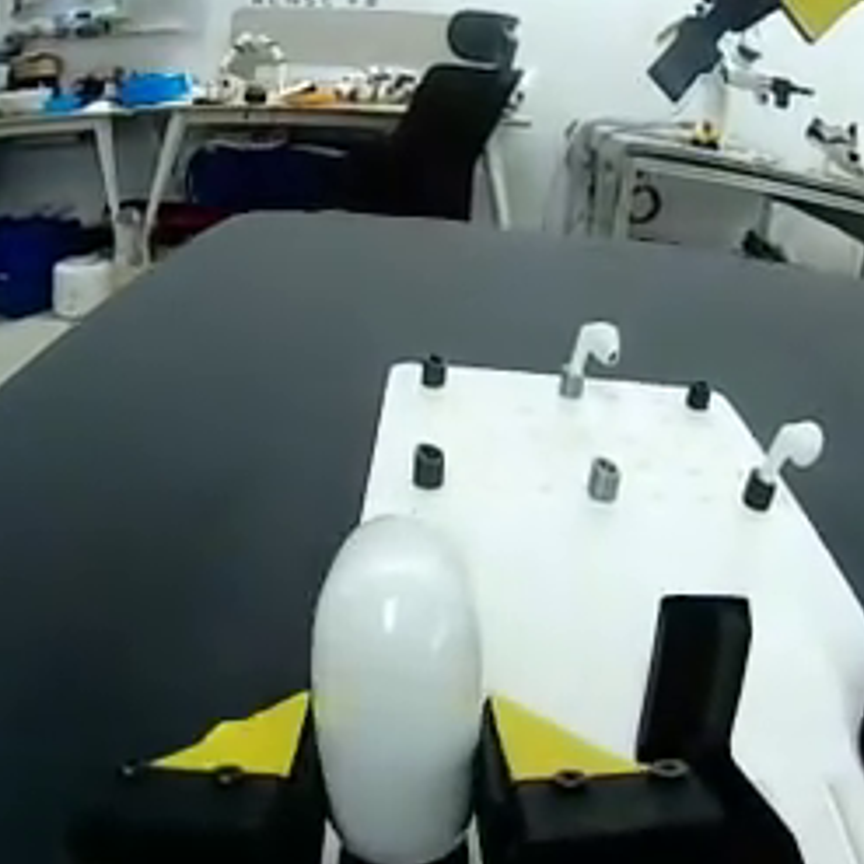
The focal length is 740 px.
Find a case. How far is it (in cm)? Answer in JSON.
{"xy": [397, 669], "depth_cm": 9.4}
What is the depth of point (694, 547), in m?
0.225
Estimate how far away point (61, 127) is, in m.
2.396
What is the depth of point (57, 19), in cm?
270.9
